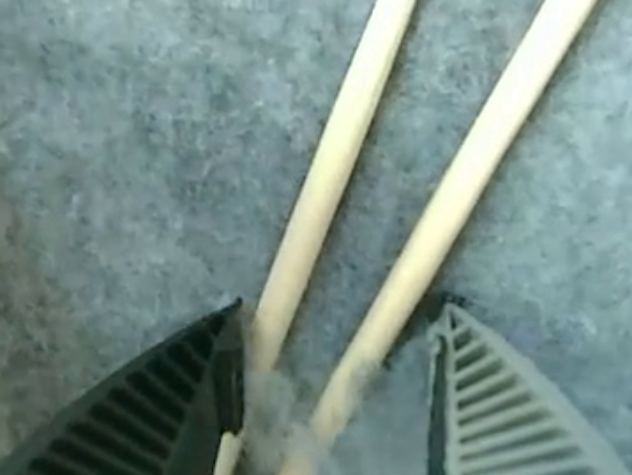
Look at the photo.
The camera sees the longer stick @ column 525, row 78 at a depth of 4.2 inches.
The shorter stick @ column 338, row 149 appears at a camera distance of 4.4 inches.
Point column 366, row 94 has a depth from the camera of 4.3 inches.
Point column 507, row 7 has a depth from the camera of 4.2 inches.
The distance from the shorter stick @ column 338, row 149 to the longer stick @ column 525, row 78 is 1.0 inches.
